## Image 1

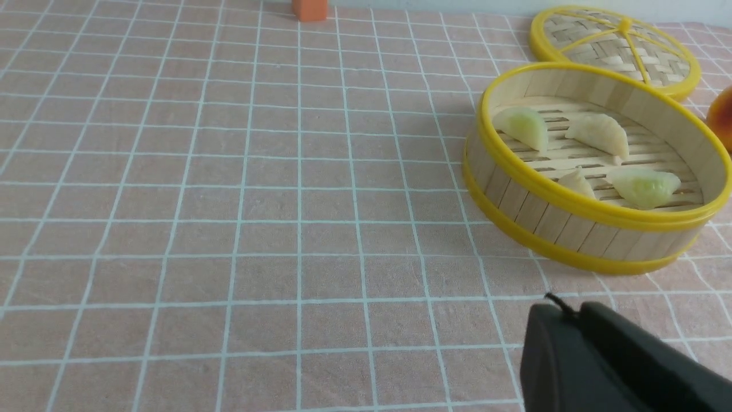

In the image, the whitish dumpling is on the right.
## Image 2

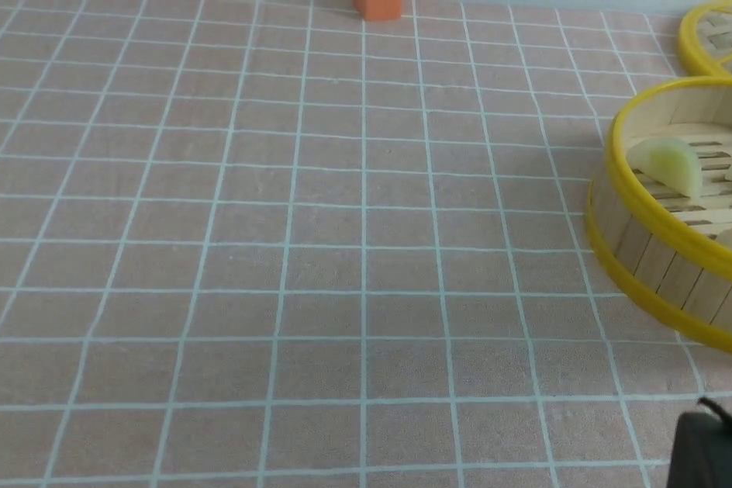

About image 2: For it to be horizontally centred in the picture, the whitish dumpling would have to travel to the left.
